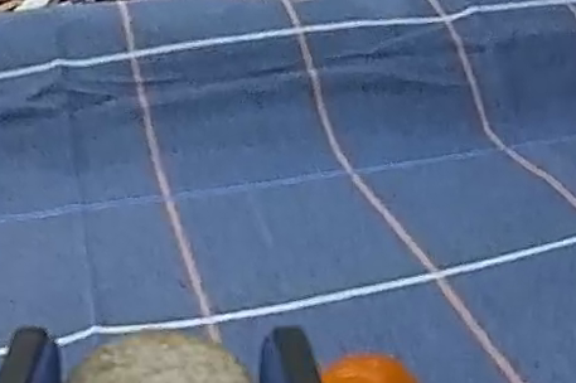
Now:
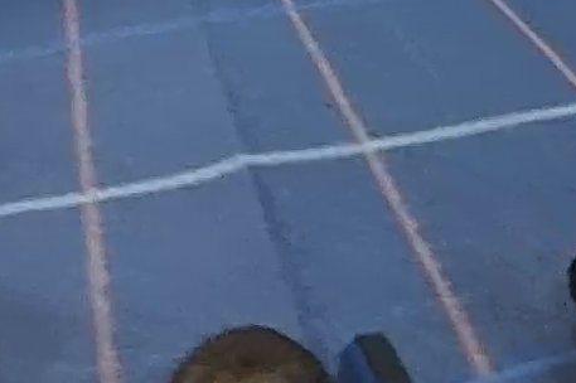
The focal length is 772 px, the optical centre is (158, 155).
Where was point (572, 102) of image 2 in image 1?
[413, 275]
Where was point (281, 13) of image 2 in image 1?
[157, 202]
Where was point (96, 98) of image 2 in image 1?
out of view
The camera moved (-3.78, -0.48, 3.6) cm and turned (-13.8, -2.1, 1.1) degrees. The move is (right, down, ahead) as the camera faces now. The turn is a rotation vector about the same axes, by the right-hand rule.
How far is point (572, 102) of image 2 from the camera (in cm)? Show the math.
Match in image 1: (413, 275)
Lens distortion: too large to triangulate
Estimated depth ≈ 24.3 cm
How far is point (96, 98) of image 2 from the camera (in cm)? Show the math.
Match in image 1: out of view, so can't triangulate
Estimated depth ≈ 27.2 cm
